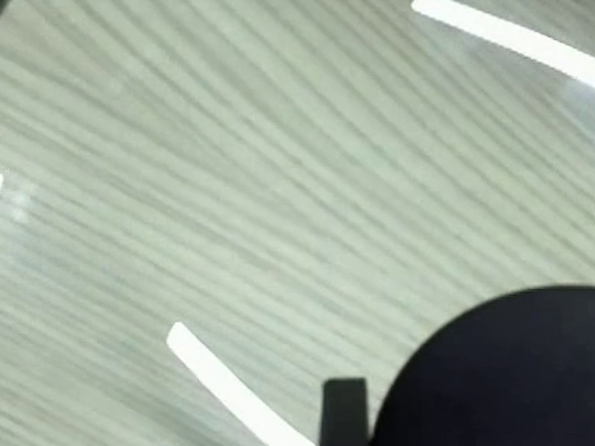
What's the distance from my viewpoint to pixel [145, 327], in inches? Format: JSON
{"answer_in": 12.7}
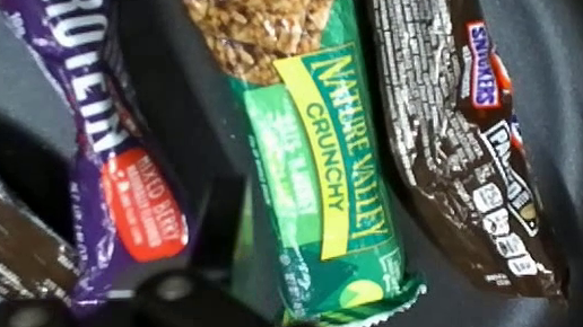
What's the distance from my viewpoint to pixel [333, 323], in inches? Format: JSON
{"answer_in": 10.8}
